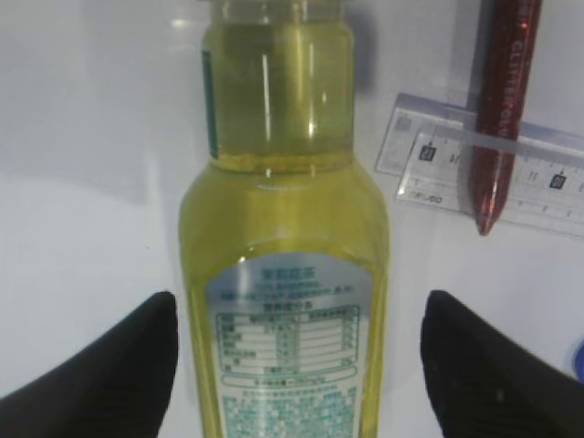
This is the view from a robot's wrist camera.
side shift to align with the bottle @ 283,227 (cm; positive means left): +0.5
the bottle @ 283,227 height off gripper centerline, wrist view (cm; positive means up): +2.8
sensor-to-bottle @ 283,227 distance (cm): 11.0
